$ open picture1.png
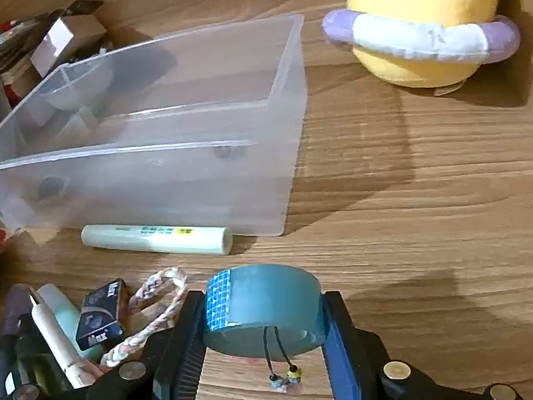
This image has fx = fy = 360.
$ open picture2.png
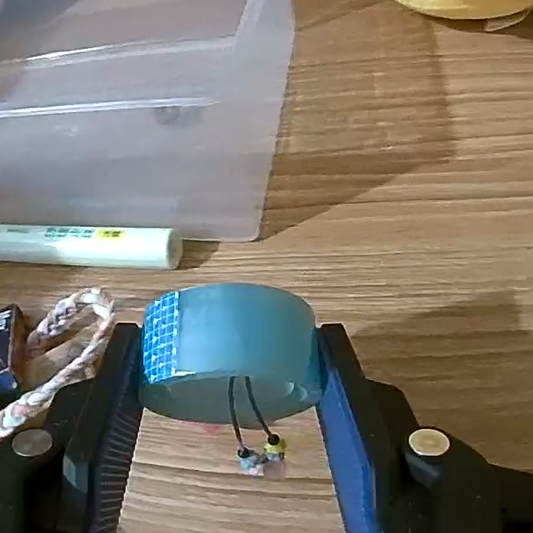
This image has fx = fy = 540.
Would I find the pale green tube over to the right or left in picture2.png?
left

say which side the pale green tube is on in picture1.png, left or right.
left

